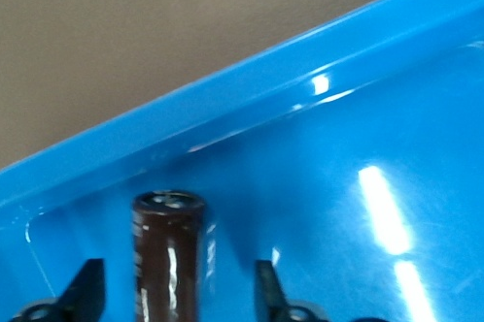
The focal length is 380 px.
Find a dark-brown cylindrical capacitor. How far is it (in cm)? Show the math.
Location: (167, 215)
Opposite edges: (135, 273), (196, 273)
Size in the image = 196 - 135 = 61 px
True size ≈ 2.3 cm
Depth = focal length · true size / size in the image = 380 · 2.3 / 61 = 14.3 cm
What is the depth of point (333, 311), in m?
0.159
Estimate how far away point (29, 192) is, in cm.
14.4
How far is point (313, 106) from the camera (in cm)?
14.8
